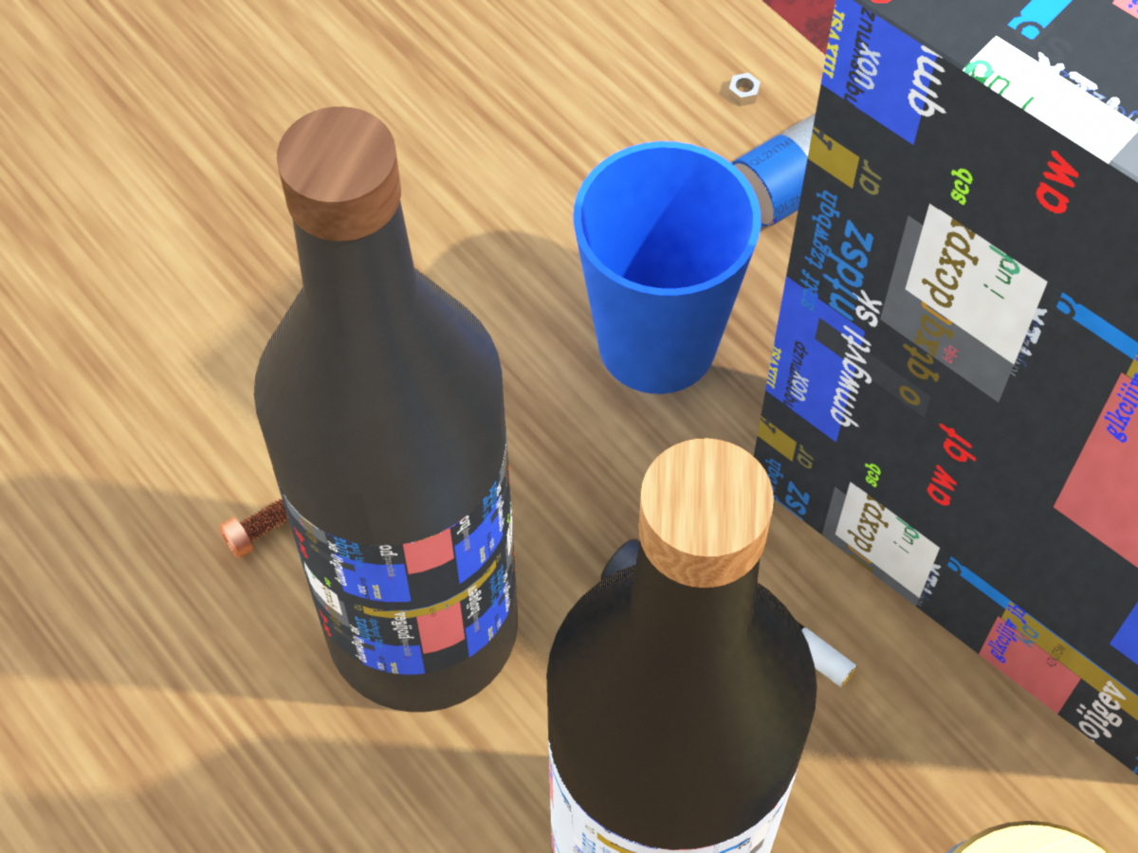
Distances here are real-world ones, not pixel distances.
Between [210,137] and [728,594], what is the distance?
0.487m

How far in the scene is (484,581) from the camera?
0.639m

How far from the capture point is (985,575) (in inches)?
26.61

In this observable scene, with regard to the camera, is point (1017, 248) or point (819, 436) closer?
point (1017, 248)

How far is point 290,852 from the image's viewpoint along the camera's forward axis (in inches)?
27.07

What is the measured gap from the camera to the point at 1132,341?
0.521 m

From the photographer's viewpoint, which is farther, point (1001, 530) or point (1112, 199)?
point (1001, 530)

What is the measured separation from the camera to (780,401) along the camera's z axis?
0.694 m

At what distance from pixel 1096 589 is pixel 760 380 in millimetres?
199

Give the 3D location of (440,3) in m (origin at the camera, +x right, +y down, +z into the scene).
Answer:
(-0.061, -0.202, 0.885)

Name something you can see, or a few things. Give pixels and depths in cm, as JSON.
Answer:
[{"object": "bottle", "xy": [681, 676], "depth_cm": 47.2}]

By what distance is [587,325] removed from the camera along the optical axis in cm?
79.8

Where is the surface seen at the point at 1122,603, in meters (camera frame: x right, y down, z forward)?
(0.185, 0.059, 0.622)

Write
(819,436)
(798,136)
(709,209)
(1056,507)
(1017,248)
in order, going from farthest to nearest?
(798,136), (709,209), (819,436), (1056,507), (1017,248)

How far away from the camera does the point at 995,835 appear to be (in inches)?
21.55

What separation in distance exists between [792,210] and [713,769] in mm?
369

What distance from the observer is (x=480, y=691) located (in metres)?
0.718

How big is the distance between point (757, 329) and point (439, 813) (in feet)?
0.816
